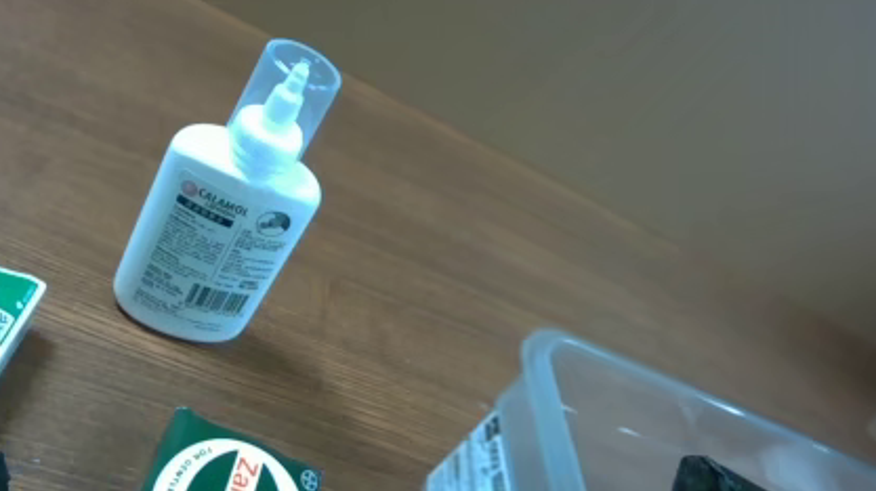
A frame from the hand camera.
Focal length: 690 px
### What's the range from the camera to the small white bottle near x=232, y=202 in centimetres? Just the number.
25.9

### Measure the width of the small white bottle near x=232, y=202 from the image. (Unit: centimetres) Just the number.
6.1

